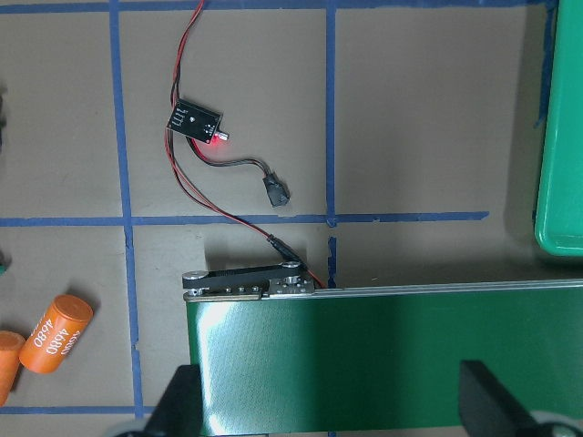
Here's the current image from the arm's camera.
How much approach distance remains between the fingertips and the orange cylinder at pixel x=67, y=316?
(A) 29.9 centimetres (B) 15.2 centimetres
A

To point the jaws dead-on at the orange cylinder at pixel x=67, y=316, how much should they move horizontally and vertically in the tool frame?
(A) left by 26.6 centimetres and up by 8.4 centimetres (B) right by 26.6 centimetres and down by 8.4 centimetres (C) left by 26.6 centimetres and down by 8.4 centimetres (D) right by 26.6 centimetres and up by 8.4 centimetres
C

